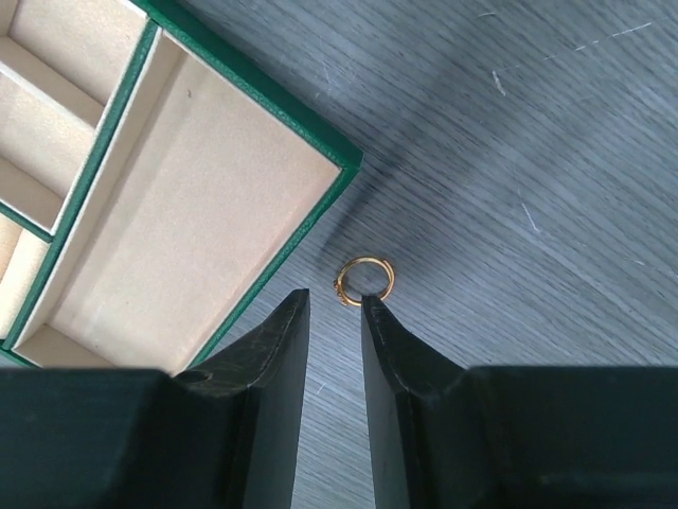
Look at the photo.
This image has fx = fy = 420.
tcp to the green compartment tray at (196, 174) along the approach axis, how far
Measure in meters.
0.034

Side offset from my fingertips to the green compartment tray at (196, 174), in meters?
0.049 to the left

